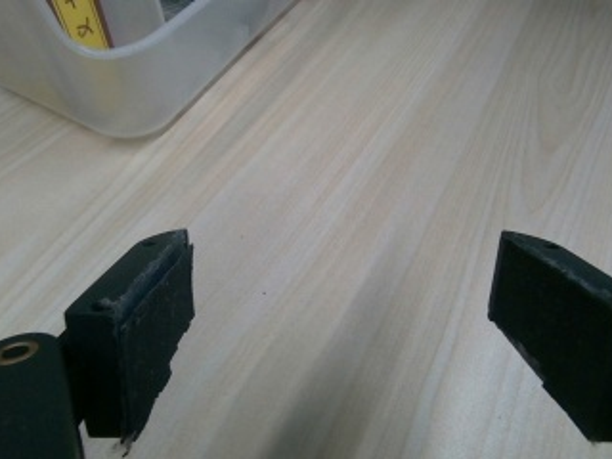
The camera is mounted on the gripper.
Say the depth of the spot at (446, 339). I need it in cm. 15.1 cm.
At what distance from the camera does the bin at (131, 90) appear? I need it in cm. 15.3 cm.
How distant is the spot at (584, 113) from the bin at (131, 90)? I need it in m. 0.229 m.
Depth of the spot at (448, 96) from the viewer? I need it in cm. 22.2 cm.
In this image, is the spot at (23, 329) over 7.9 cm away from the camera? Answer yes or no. Yes.
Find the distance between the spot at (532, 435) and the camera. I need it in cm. 13.6 cm.
